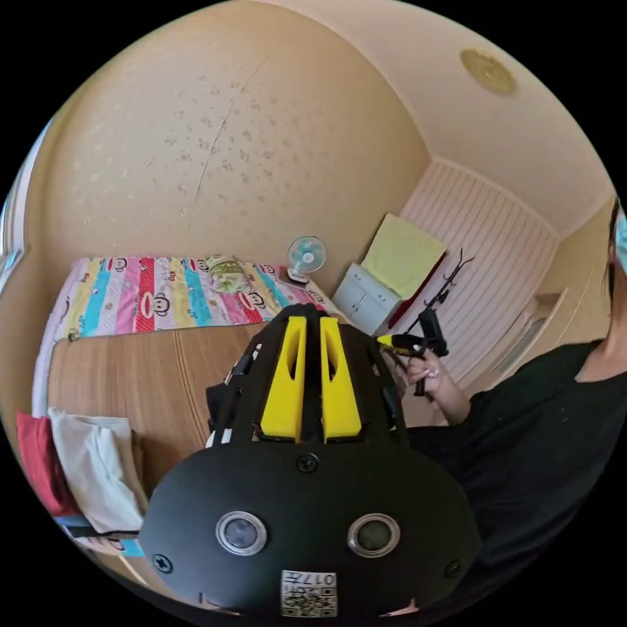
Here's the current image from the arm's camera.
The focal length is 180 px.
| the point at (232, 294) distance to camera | 49 inches |
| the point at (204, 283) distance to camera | 46 inches |
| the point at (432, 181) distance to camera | 82 inches |
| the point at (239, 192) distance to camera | 47 inches |
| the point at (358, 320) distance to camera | 105 inches |
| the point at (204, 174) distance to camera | 36 inches |
